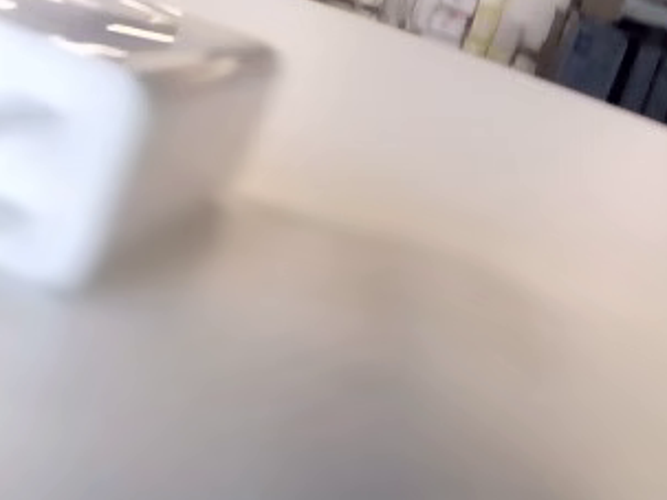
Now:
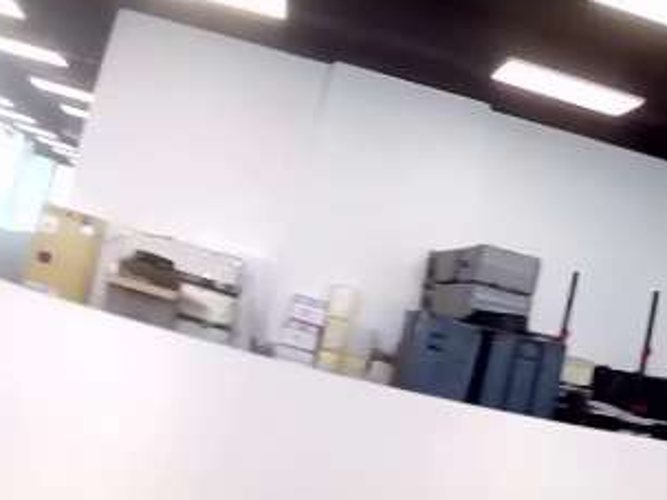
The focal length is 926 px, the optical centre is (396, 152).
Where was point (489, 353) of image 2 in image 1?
[633, 64]
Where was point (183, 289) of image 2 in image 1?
out of view
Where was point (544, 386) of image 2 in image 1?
out of view
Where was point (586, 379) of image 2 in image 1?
out of view
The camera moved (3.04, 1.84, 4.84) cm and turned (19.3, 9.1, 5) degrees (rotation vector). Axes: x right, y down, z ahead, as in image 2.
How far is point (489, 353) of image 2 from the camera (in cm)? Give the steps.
Match in image 1: (633, 64)
Lens distortion: too large to triangulate
Depth ≈ 497.7 cm
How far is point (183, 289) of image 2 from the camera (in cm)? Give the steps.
Match in image 1: out of view, so can't triangulate
Depth ≈ 599.6 cm
